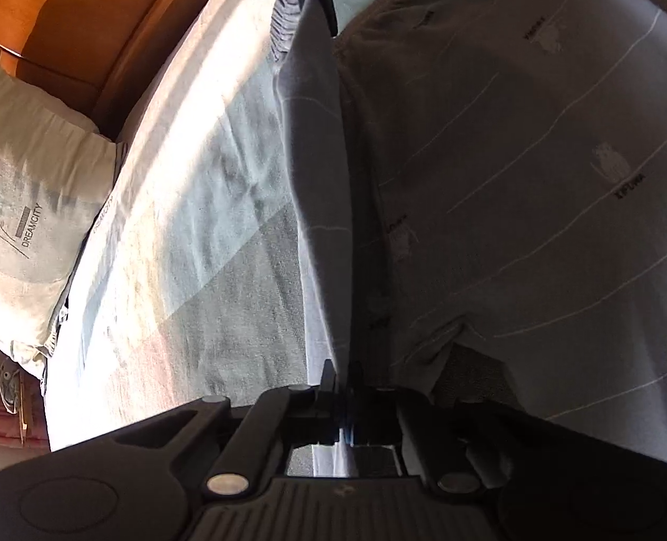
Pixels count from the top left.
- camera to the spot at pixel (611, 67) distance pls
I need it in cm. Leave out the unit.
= 14.5
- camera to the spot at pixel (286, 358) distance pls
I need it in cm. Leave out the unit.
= 25.8
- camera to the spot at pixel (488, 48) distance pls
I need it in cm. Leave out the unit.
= 19.2
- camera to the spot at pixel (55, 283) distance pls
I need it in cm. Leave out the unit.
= 70.0
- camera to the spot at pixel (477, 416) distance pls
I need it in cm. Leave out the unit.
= 8.1
